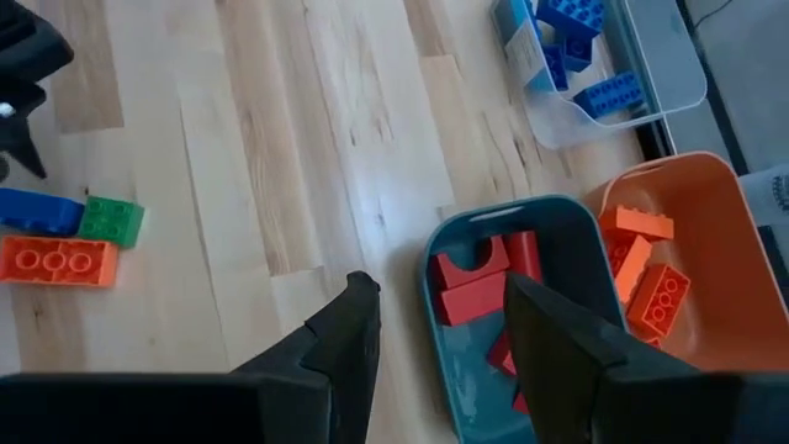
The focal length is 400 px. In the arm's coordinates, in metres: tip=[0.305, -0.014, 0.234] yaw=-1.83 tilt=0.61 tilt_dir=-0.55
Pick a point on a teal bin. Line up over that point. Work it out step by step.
Teal bin: at (556, 247)
Where the gripper would land: (356, 308)
Gap right in the picture ~ 0.168 m
Gap up in the picture ~ 0.053 m
Picture right, in the arm's axes = (cos(yaw), sin(yaw)) = (cos(-1.83), sin(-1.83)) = (-0.256, -0.967)
Picture up, in the arm's axes = (-sin(yaw), cos(yaw)) = (0.967, -0.256)
Move = gap right * picture right + gap up * picture up = 0.168 * (-0.256, -0.967) + 0.053 * (0.967, -0.256) = (0.008, -0.176) m
Target = tip + move = (0.305, -0.014) + (0.008, -0.176) = (0.313, -0.190) m
Distance to move = sqrt(0.008**2 + (-0.176)**2) = 0.176 m
Lined up already (within 0.02 m)? 0.176 >= 0.02, so no
